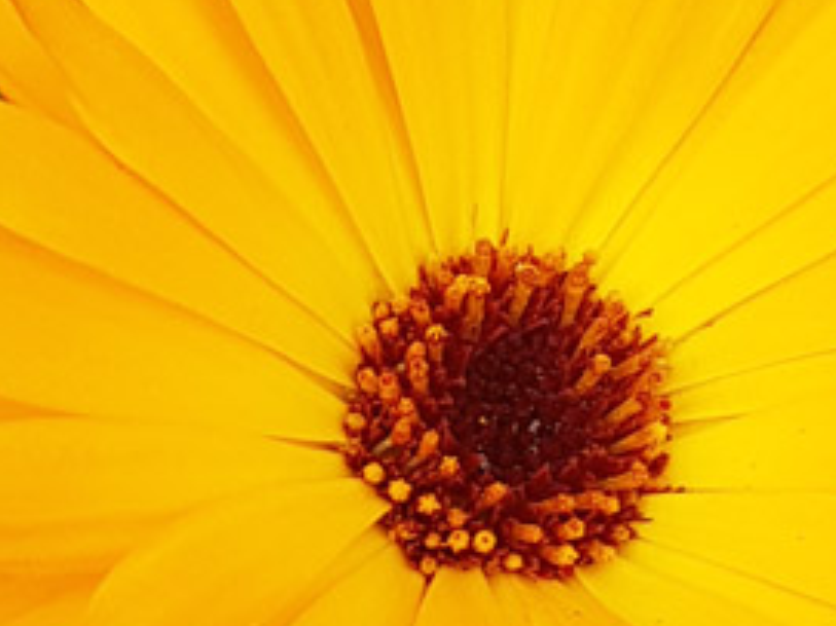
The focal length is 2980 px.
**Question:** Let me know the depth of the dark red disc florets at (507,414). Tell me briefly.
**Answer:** Its depth is about 12 cm.

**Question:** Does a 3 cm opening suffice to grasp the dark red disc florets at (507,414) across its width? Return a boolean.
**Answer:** True

